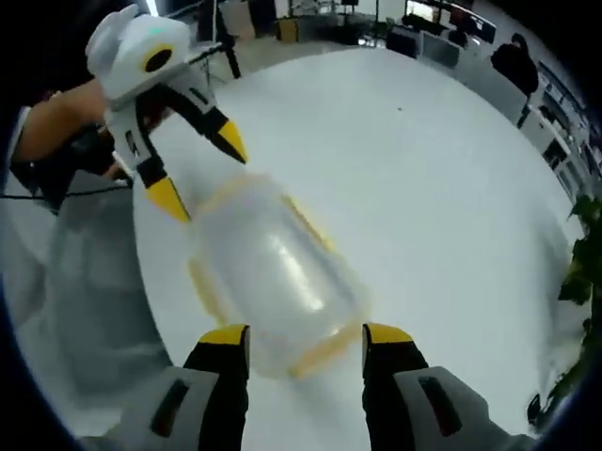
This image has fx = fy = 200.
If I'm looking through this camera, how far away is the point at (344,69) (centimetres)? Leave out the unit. 46.4
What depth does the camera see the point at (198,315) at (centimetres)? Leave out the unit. 20.9
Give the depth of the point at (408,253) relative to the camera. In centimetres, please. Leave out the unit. 21.8
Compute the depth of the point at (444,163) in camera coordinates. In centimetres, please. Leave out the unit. 27.3
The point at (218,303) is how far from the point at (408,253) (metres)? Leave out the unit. 0.239
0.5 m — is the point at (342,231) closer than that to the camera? yes
